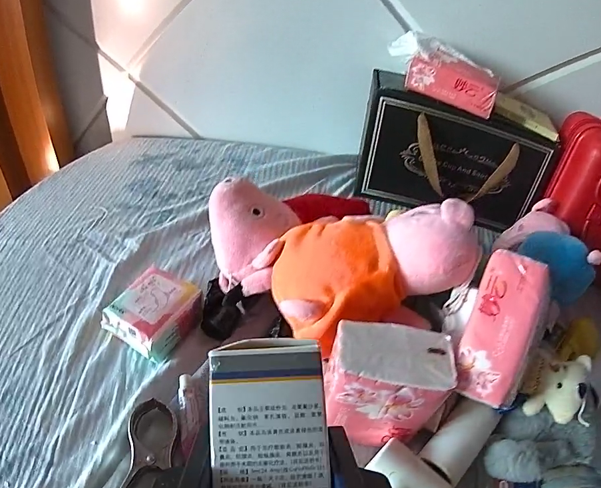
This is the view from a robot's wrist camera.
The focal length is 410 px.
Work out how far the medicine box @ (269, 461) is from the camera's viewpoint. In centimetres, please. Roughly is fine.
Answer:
9 cm
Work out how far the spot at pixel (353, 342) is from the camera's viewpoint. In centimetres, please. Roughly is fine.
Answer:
29 cm
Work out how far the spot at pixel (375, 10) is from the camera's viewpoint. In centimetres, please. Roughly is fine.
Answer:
57 cm
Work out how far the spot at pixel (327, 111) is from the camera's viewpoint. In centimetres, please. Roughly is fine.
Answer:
69 cm
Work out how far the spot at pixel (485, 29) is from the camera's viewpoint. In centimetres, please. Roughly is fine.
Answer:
55 cm
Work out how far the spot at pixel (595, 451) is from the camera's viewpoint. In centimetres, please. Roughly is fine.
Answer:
34 cm
